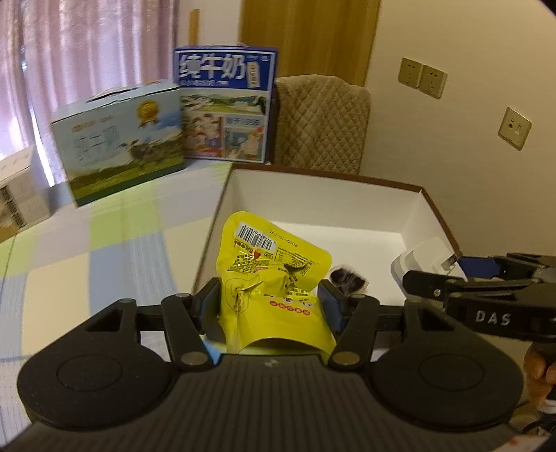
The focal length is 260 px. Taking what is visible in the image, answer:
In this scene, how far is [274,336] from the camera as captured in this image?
0.100 metres

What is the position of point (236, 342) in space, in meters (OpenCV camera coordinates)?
(-0.016, 0.056, 0.111)

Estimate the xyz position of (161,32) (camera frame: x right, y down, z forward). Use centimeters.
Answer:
(-55.7, -95.0, 96.6)

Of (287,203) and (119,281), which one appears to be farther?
(287,203)

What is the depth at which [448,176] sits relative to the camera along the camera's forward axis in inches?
26.24

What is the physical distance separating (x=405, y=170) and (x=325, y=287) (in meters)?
0.834

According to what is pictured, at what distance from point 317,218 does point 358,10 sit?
0.727m

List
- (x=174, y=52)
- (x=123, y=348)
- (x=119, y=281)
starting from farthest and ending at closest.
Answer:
(x=174, y=52) → (x=119, y=281) → (x=123, y=348)

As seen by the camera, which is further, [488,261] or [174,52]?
[174,52]

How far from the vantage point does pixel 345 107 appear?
2.569 feet

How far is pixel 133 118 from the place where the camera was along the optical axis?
429 mm

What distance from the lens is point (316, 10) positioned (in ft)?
1.823

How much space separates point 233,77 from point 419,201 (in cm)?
44.9

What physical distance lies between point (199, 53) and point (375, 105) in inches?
25.77

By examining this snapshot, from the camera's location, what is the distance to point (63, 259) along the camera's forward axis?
35.1 centimetres

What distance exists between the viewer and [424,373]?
0.047 m

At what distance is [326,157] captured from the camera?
0.860 m

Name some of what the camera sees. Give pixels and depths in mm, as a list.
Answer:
- yellow snack packet (275, 278): 135 mm
- white box (313, 198): 442 mm
